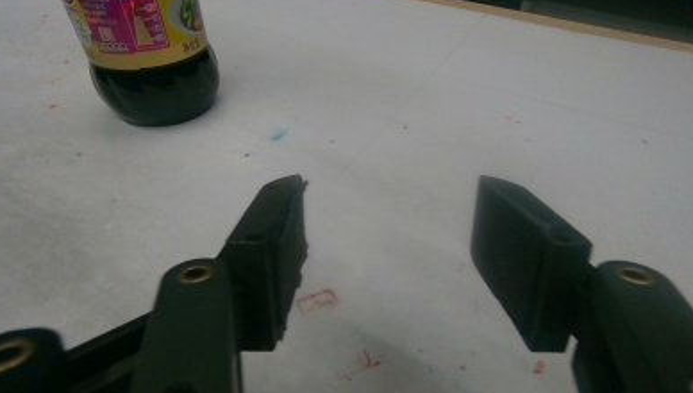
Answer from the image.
> Report the depth value at the surface at 595,111. [cm]
approximately 24.2 centimeters
> distance camera the surface at 488,129
[cm]
approximately 22.3 centimeters
> Find the distance between the bottle located at 145,49 and the camera. [cm]
approximately 18.7 centimeters
> Depth order question: does the surface at 349,109 come after the surface at 350,277 going away from the camera?
yes
